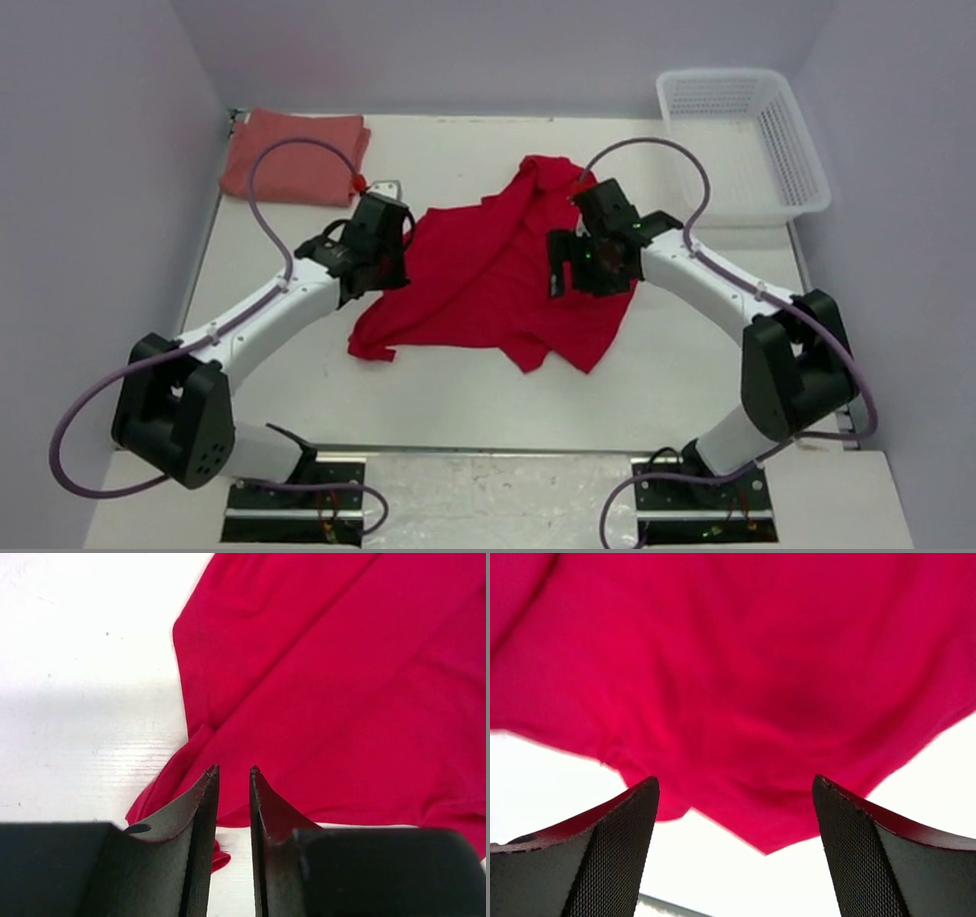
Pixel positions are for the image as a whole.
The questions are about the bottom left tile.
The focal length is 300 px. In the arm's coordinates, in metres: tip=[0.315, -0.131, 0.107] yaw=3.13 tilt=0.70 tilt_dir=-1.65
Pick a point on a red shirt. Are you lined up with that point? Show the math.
Red shirt: at (326, 690)
Spot straight below the gripper: (229, 753)
Gap right in the image ≈ 0.074 m
Gap up in the image ≈ 0.049 m
Image right, in the arm's axes = (cos(yaw), sin(yaw)) = (cos(3.13), sin(3.13)) = (-1.000, 0.012)
Image up, in the arm's axes = (-sin(yaw), cos(yaw)) = (-0.012, -1.000)
Move = gap right * image right + gap up * image up = 0.074 * (-1.000, 0.012) + 0.049 * (-0.012, -1.000) = (-0.075, -0.048) m
Goal = tip + move = (0.315, -0.131) + (-0.075, -0.048) = (0.240, -0.179) m
Distance to move = sqrt((-0.075)^2 + (-0.048)^2) = 0.089 m
Lined up (within 0.02 m)? 0.089 >= 0.02, so no
